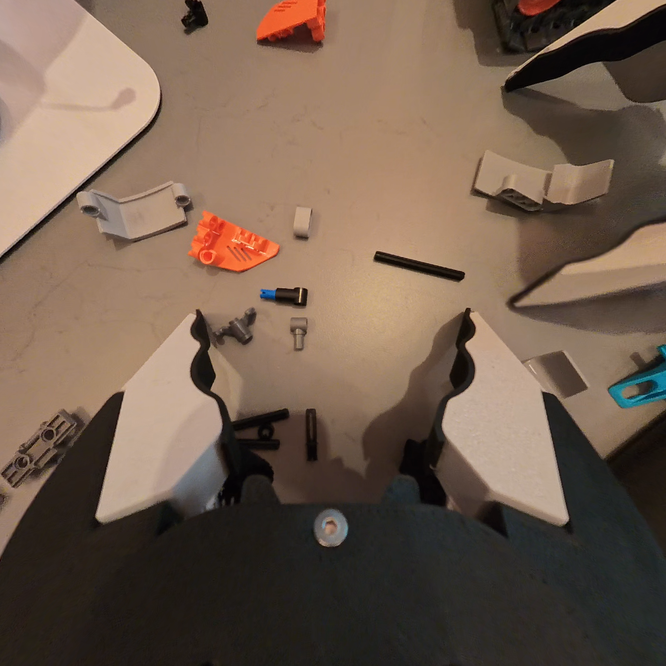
The scene depth at the grey table at <360, 144> is 158 mm.
From the viewpoint of this photo, the spot at <181, 308> is 146 mm away.
The spot at <291, 169> appears at a camera distance of 156 mm.
The scene depth at the spot at <213, 32> is 168 mm.
The dark grey connector at <238, 327> lies at roughly 138 mm from the camera.
